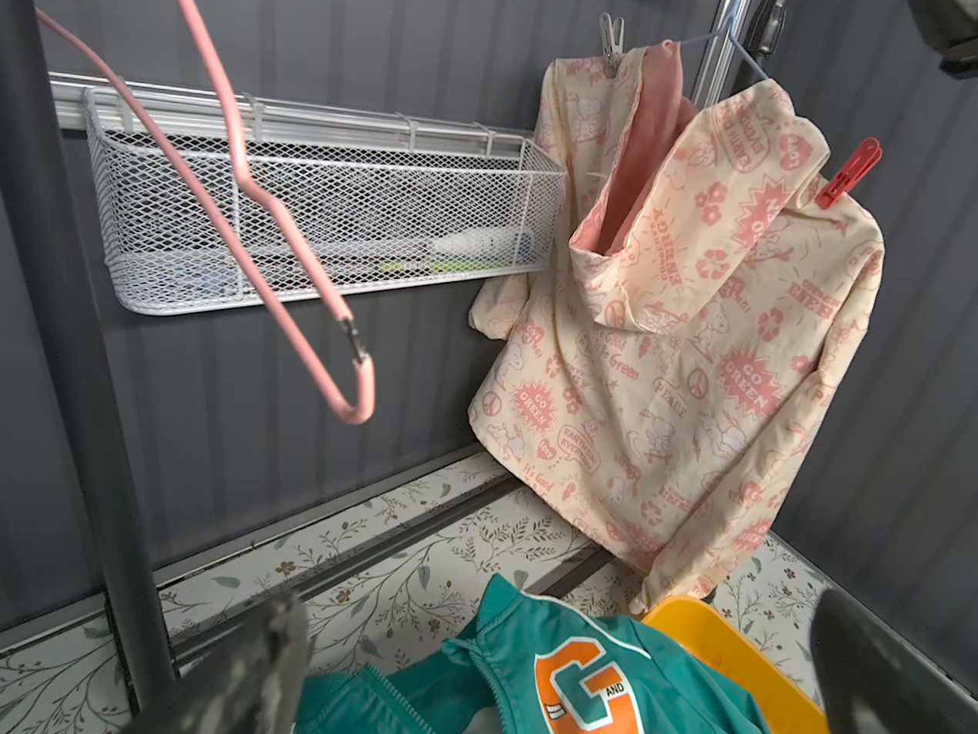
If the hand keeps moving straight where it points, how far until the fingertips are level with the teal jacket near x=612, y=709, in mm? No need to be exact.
145 millimeters
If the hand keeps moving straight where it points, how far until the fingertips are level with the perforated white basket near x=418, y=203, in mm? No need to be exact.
394 millimeters
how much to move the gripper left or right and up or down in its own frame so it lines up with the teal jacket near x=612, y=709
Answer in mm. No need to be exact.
right by 41 millimeters, down by 299 millimeters
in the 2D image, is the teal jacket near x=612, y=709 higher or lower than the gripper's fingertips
lower
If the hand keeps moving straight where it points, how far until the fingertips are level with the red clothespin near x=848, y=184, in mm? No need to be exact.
350 millimeters
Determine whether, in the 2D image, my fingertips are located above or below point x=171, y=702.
above
